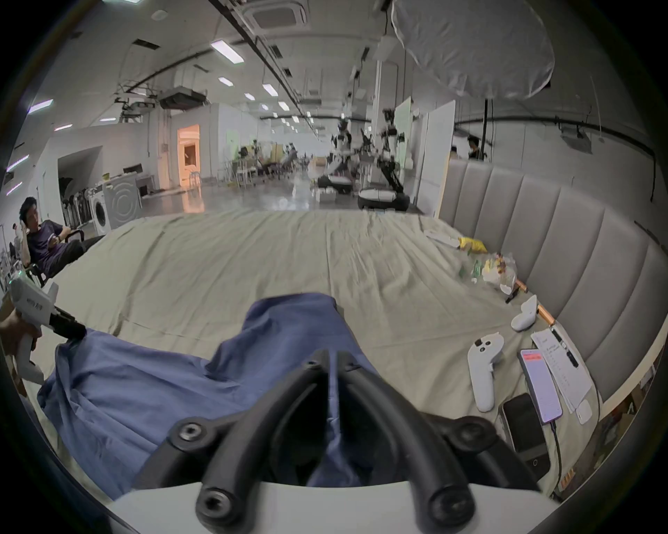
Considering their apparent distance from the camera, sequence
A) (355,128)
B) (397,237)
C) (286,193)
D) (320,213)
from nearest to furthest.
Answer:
(397,237), (320,213), (286,193), (355,128)

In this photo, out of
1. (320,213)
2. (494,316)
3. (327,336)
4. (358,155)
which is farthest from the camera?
(358,155)

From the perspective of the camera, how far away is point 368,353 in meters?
0.273

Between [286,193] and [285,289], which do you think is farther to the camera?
[286,193]

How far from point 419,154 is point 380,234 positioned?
3303 mm

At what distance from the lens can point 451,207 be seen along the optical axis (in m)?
0.839

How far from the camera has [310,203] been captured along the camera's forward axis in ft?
10.597

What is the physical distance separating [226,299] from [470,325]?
0.482m

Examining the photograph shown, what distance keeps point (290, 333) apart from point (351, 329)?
0.327ft

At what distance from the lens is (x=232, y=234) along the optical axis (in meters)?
0.625

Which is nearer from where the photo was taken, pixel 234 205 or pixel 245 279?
pixel 245 279

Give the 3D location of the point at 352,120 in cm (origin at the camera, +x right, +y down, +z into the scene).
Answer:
(64.7, -518.0, 568.7)

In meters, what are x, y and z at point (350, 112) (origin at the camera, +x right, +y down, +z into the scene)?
(0.581, -5.509, 5.632)

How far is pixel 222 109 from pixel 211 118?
489 millimetres

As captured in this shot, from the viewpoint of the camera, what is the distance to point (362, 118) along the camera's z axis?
5678mm

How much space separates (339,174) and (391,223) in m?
3.617

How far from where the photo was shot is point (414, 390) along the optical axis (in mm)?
218

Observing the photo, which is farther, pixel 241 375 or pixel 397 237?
pixel 397 237

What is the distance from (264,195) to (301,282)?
3.899m

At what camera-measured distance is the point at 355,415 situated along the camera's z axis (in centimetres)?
6.8

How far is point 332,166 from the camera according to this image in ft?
12.198

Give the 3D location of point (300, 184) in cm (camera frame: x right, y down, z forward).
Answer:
(-87.9, -212.7, 476.1)

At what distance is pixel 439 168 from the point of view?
7.450 feet
